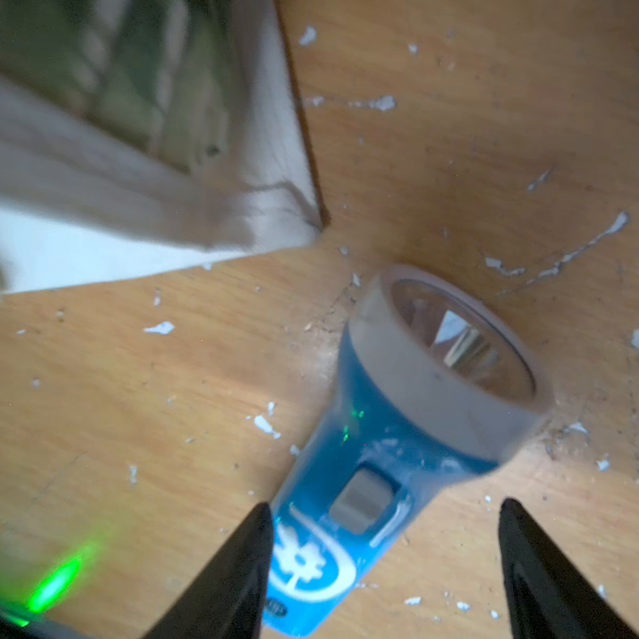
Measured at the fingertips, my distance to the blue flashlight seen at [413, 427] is 0.04 meters.
